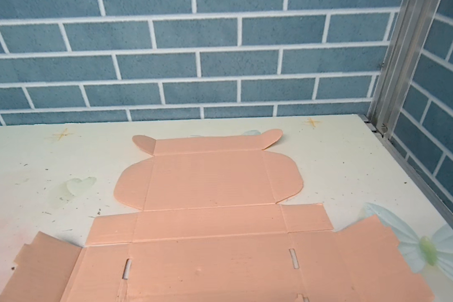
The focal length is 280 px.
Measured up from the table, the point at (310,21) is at 4.7in.
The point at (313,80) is 1.6in above the table.
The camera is 8.1in above the table.
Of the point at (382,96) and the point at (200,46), the point at (382,96) is lower.
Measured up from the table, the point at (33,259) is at 0.9in.
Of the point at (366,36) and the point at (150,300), the point at (150,300) is lower.
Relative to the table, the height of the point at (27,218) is 0.0in.
